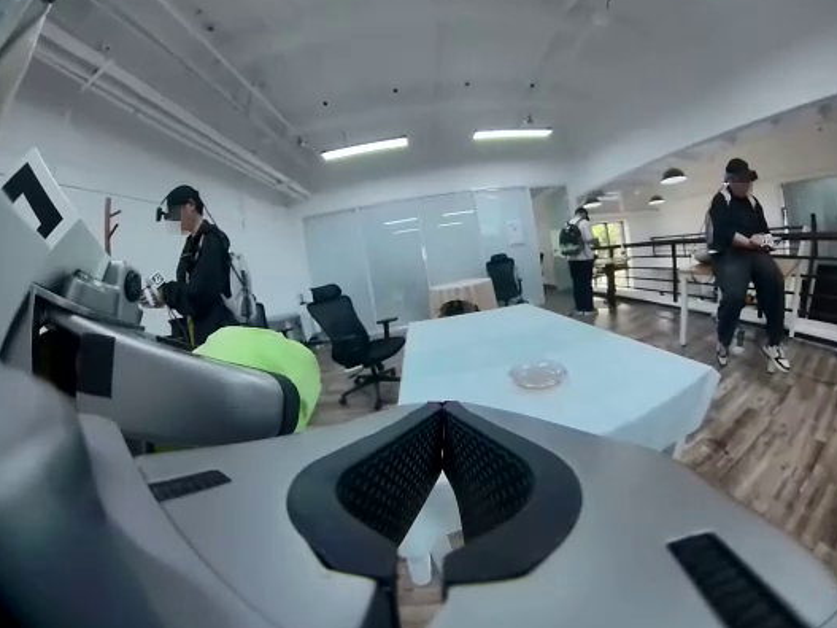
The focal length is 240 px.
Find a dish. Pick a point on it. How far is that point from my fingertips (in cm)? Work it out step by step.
Where the fingertips would meet: at (436, 395), depth ≈ 10.7 cm
Dish: at (539, 374), depth ≈ 61.1 cm
Ahead = object depth − fingertip depth = 61.1 − 10.7 = 50.4 cm
Right of the fingertips ≈ 24.6 cm
Down from the fingertips ≈ 19.7 cm
Total distance = √(ahead² + right² + down²) = √(50.4² + 24.6² + 19.7²) = 59.4 cm
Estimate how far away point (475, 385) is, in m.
0.642
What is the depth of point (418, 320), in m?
4.091
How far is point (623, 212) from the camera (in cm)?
470.4
